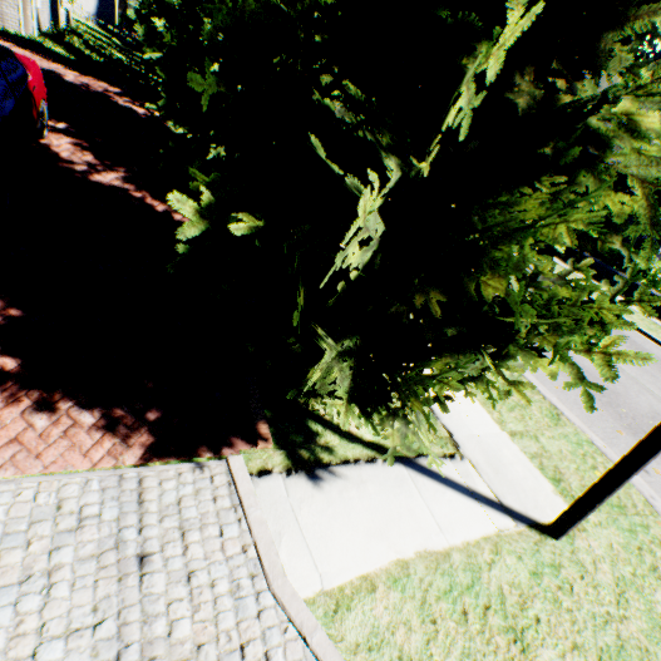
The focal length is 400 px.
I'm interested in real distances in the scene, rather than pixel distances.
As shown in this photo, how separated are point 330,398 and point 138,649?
3.64 meters

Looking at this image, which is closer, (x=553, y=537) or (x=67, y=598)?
(x=67, y=598)

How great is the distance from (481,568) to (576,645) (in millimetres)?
1059

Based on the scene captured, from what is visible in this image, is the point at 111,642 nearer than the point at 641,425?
Yes

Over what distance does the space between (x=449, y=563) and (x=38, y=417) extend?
4704 mm

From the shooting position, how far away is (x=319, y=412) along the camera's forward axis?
18.5 ft

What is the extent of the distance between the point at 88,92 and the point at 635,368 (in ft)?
56.1

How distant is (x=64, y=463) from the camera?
3.92 m

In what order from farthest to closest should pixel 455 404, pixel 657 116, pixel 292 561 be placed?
pixel 455 404, pixel 292 561, pixel 657 116

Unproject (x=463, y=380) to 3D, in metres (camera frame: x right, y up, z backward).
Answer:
(1.83, -0.71, -5.58)

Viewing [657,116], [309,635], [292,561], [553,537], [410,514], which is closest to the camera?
[657,116]

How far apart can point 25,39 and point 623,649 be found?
909 inches

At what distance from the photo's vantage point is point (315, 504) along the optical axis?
14.3 ft

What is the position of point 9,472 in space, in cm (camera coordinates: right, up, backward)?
(-307, -136, -368)

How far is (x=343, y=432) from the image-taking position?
549 centimetres

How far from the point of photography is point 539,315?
326cm

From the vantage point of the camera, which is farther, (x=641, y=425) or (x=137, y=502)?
(x=641, y=425)

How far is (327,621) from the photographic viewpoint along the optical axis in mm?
3397

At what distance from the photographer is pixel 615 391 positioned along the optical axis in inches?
381

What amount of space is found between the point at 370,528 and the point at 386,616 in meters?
0.87

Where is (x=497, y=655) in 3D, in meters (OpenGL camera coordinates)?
(1.55, -3.03, -3.62)

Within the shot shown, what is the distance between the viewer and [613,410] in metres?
8.85

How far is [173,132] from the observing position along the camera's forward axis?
11084 millimetres
